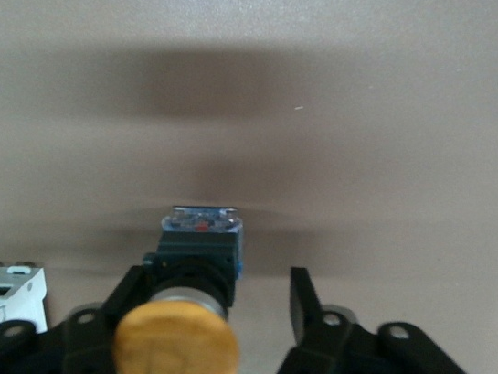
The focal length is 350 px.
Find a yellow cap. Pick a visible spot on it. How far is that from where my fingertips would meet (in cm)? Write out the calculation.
Where the fingertips would meet: pixel (222, 284), depth ≈ 16.4 cm
Yellow cap: pixel (164, 336), depth ≈ 10.2 cm
Forward = object depth − fingertip depth = 10.2 − 16.4 = -6.2 cm
Right of the fingertips ≈ -1.3 cm
Down from the fingertips ≈ -0.7 cm
Distance = √(forward² + right² + down²) = √((-6.2)² + (-1.3)² + (-0.7)²) = 6.4 cm
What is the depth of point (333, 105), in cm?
16.3
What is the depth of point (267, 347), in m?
0.203
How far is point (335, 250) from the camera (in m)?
0.185
